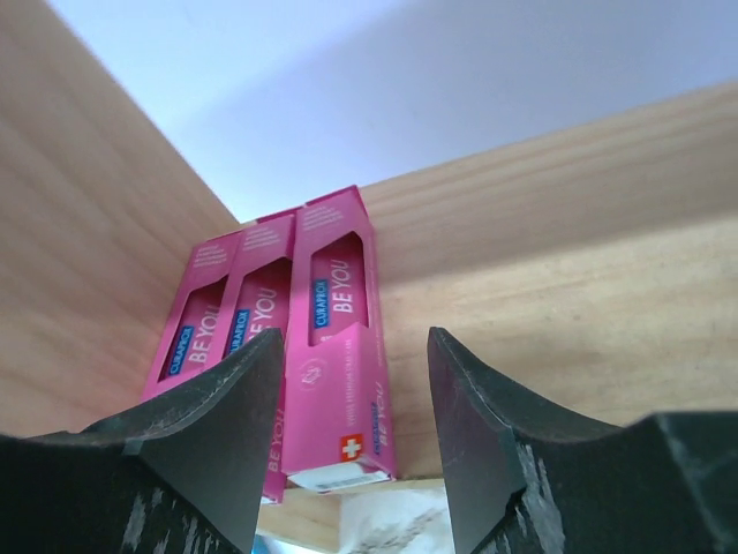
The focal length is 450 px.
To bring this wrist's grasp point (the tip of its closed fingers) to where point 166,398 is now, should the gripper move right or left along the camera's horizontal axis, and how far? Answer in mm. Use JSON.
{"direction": "left", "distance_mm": 35}

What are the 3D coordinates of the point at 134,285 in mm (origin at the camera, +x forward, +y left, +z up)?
(246, 130, -3)

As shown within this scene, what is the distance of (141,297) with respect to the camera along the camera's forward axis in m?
0.25

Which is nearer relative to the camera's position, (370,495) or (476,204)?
(476,204)

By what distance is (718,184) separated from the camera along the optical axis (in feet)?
0.71

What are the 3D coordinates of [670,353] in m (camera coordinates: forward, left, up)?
(0.180, -0.120, -0.030)

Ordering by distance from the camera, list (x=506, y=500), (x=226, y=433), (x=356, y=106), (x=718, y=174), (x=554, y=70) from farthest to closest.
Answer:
1. (x=356, y=106)
2. (x=554, y=70)
3. (x=718, y=174)
4. (x=226, y=433)
5. (x=506, y=500)

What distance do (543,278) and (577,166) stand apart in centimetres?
7.9

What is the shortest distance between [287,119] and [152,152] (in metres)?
0.21

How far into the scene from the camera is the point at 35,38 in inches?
8.58

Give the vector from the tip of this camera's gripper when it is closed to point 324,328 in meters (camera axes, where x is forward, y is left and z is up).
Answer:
(0.070, 0.017, -0.004)

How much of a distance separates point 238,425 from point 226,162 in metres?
0.46

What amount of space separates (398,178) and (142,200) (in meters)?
0.16

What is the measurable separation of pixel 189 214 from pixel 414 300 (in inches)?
6.47

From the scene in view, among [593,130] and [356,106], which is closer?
[593,130]

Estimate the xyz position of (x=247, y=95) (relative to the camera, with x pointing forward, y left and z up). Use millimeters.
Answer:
(443, 123, 181)

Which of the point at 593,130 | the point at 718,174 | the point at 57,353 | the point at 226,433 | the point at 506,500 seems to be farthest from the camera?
the point at 593,130

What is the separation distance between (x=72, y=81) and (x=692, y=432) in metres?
0.29

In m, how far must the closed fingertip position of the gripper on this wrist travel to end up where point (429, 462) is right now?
0.08

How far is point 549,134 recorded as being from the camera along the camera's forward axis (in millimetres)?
281

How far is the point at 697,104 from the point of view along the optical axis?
25.0 centimetres

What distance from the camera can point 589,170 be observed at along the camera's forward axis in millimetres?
251

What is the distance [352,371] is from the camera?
0.20m

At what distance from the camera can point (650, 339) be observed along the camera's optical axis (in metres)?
0.19

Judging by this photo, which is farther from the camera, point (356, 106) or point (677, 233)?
point (356, 106)

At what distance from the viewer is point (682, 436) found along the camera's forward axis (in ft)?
0.11

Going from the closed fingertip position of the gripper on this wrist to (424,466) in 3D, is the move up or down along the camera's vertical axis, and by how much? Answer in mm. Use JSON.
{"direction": "down", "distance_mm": 60}
